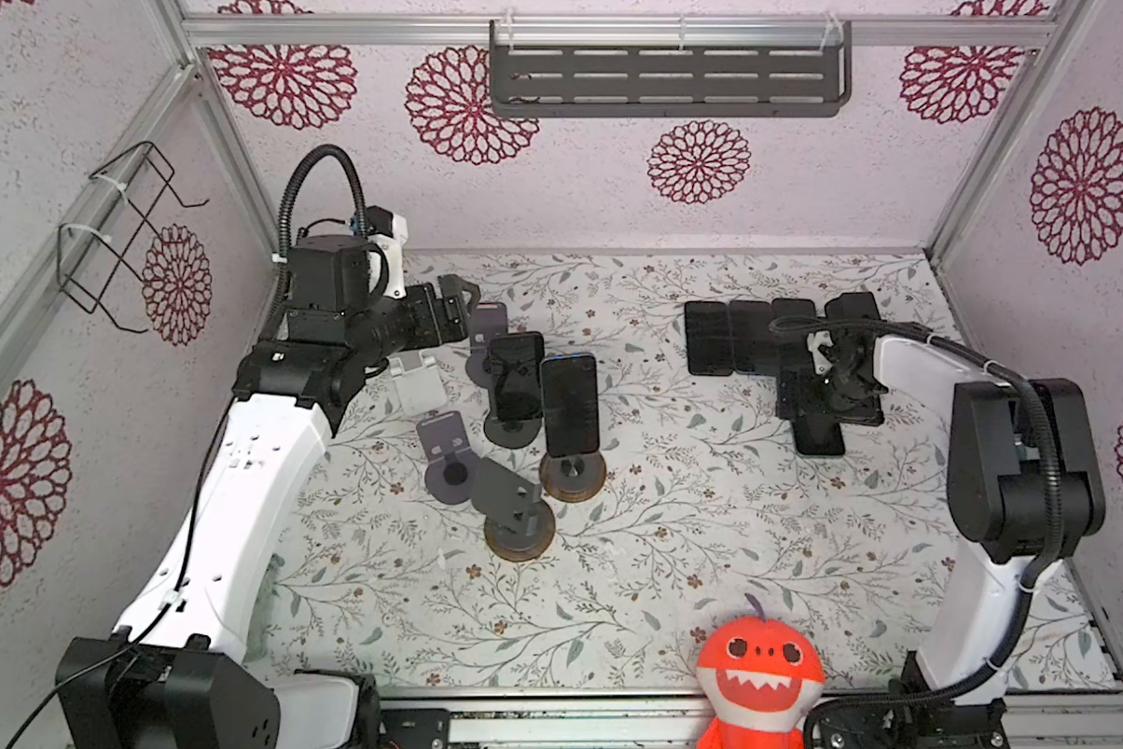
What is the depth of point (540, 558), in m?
0.891
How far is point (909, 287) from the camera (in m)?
1.194
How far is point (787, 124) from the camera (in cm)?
109.8
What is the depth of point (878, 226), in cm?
125.6
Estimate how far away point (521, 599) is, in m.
0.860
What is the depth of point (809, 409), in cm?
91.6
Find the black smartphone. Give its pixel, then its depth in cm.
(709, 348), 110.2 cm
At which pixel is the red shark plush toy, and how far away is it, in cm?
(757, 669), 73.1 cm
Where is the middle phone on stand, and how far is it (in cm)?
(573, 404), 87.8 cm
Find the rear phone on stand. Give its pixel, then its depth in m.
(517, 361), 1.069 m
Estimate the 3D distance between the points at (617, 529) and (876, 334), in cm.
41.5
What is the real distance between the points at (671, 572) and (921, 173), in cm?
78.1
